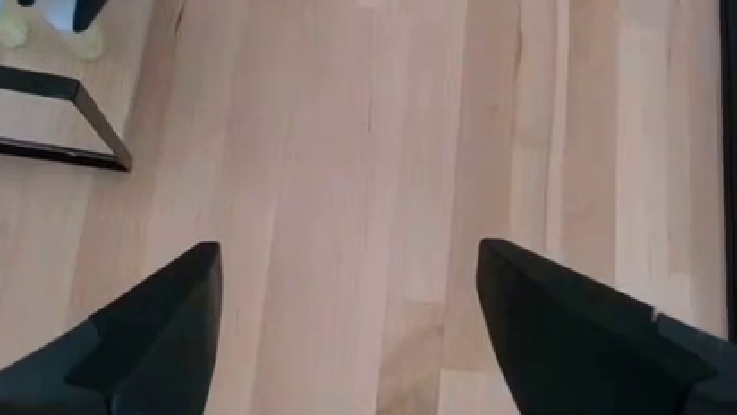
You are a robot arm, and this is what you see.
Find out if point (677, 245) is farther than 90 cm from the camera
No

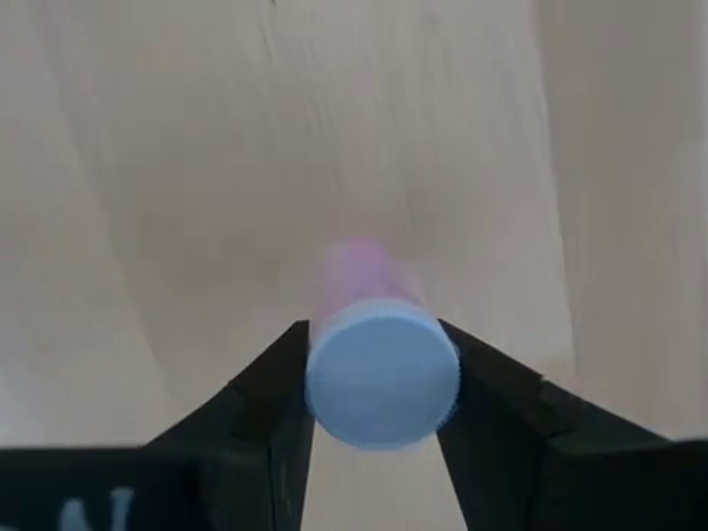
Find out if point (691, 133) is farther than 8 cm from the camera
Yes

